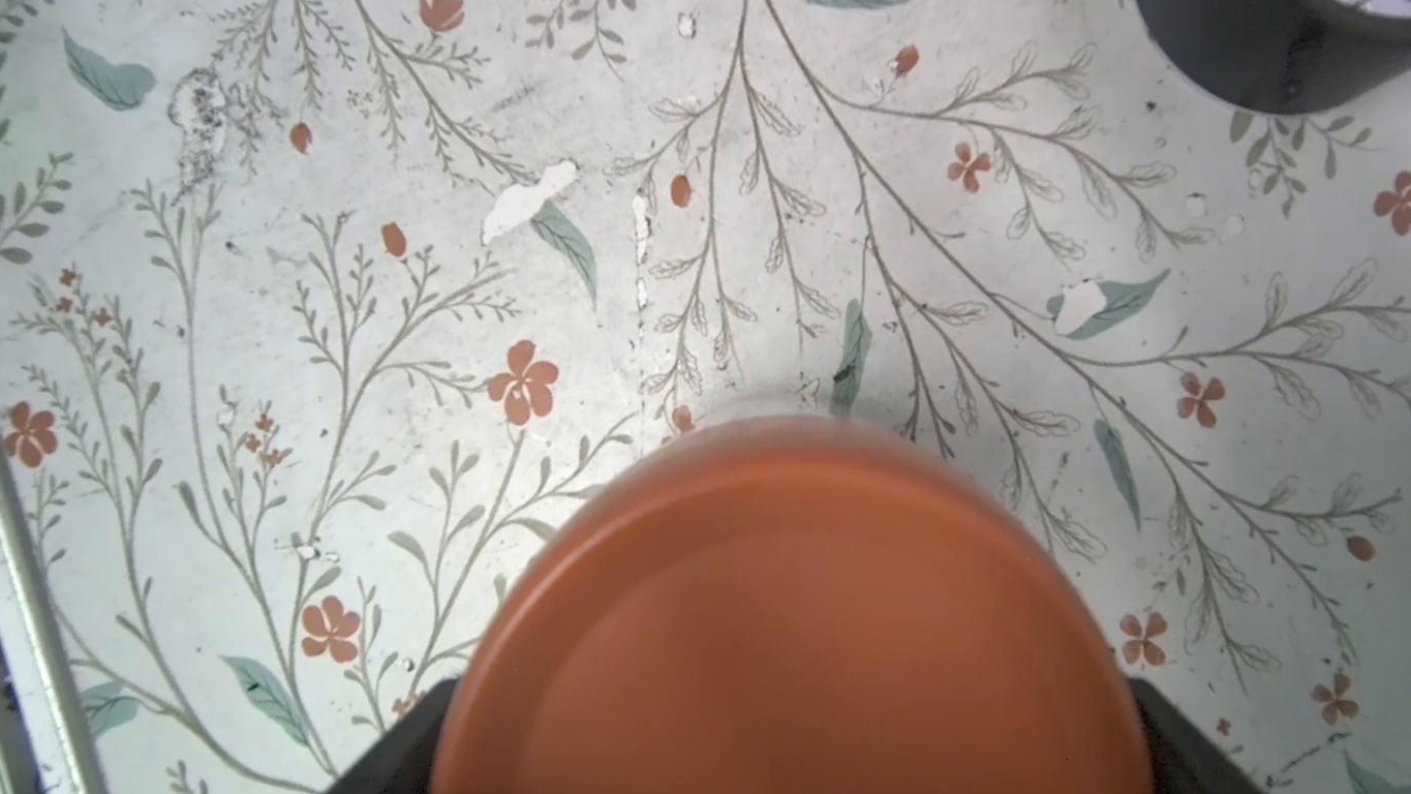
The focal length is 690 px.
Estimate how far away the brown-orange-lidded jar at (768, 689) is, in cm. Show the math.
Actual span: about 6.8 cm
Edge pixels: (458, 689), (1127, 689)
Span in pixels = 1127 - 458 = 669 px
Depth = focal length * actual span / span in pixels = 690 * 6.8 / 669 = 7.0 cm
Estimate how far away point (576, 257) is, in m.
0.19
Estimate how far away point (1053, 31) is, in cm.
19.7
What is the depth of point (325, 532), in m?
0.18
